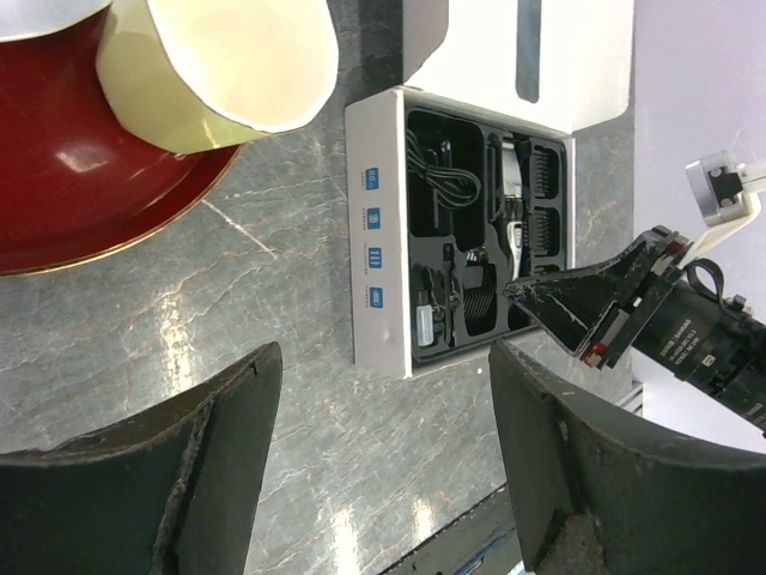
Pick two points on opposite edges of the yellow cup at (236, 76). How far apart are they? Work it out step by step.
Real size ≈ 11.0 cm
Edge pixels: (98, 76), (335, 76)
Size in pixels = 335 − 98 = 237 px
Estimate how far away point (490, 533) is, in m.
0.54
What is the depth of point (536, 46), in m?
0.43
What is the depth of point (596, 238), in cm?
70.3
